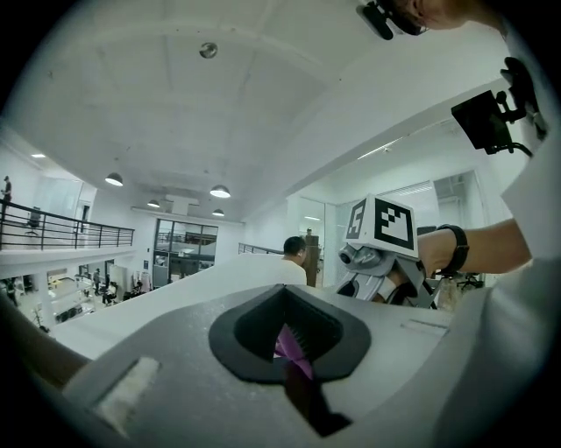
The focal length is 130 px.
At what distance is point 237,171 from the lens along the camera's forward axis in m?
4.298

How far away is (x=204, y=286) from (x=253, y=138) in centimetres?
326.0

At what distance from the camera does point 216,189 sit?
3.035m

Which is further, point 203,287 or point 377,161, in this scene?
point 377,161

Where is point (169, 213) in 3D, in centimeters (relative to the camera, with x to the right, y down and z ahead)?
(-532.0, -34.5, 518.5)

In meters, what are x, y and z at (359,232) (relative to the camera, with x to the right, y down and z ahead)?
(0.089, 0.014, 0.139)

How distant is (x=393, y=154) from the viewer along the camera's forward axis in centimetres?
230.9

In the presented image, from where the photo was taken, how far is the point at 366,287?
0.383ft

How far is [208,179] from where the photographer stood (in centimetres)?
470.4

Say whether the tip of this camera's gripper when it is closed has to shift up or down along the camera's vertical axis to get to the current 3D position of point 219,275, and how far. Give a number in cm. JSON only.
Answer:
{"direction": "down", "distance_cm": 57.0}

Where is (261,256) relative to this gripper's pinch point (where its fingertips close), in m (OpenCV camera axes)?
(-0.263, 0.404, 1.503)

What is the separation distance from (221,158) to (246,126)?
1478 mm

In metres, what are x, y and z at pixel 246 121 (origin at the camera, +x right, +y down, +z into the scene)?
(-0.776, -2.184, 2.469)

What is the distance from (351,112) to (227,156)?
3390 mm

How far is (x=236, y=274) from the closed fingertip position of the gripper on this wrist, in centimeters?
155.0

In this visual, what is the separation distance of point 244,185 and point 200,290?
4.560 meters

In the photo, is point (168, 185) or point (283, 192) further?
point (168, 185)

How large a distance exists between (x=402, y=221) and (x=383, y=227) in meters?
0.030

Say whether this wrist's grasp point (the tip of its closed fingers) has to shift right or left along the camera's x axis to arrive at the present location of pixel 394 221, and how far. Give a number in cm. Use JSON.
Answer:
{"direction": "right", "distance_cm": 11.3}

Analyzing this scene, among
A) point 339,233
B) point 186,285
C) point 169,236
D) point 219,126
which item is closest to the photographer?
point 186,285

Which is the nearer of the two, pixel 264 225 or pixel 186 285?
pixel 186 285

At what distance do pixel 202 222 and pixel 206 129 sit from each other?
511.7 cm

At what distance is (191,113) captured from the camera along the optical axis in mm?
2056

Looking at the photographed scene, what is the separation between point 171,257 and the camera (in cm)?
567.6

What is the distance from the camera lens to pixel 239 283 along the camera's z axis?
4.721 feet

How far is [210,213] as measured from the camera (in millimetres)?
6373

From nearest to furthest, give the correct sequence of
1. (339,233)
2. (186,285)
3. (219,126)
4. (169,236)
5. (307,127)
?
1. (186,285)
2. (307,127)
3. (219,126)
4. (339,233)
5. (169,236)
